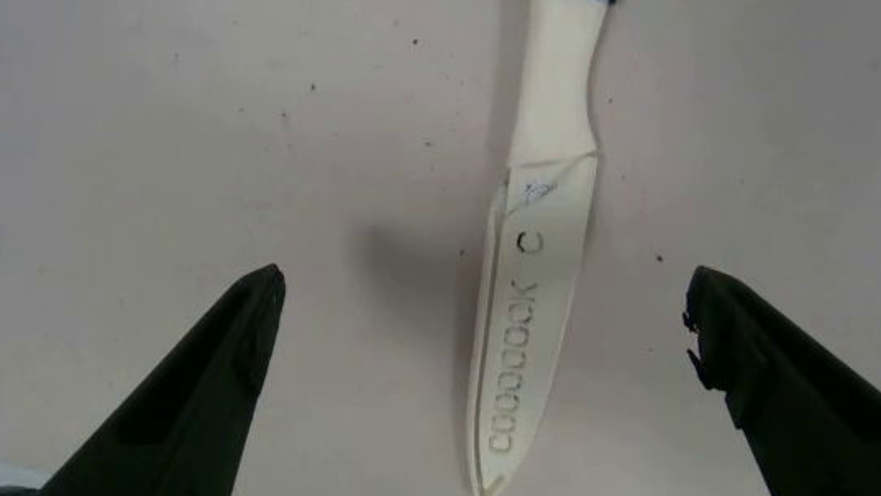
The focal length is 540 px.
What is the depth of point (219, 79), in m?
0.148
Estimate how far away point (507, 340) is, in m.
0.158
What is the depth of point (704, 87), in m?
0.140
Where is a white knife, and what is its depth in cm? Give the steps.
Pixel: (542, 204)
Edge pixels: (485, 244), (579, 260)
Apparent span = sqrt((579 - 485)^2 + (260 - 244)^2) = 95 px
Actual span: about 2.6 cm
Distance = focal length * actual span / apparent span = 540 * 2.6 / 95 = 14.8 cm
